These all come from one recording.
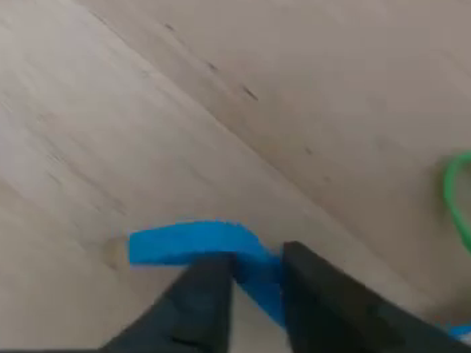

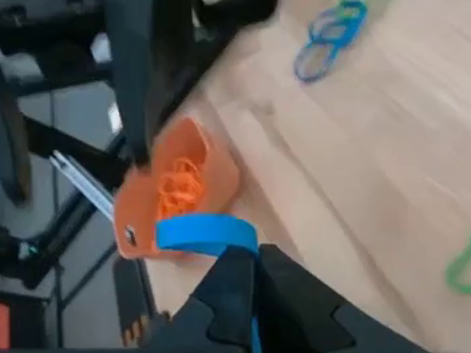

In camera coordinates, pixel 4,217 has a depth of 3411mm.
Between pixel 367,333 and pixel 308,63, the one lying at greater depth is pixel 308,63.
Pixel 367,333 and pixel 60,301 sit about 2751mm from each other.
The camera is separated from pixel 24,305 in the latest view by 2481mm.
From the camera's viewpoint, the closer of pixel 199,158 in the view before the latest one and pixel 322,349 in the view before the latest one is pixel 322,349 in the view before the latest one.
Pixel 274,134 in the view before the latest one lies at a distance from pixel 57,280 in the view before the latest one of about 62mm.
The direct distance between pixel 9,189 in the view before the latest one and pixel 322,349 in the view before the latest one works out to 76mm.
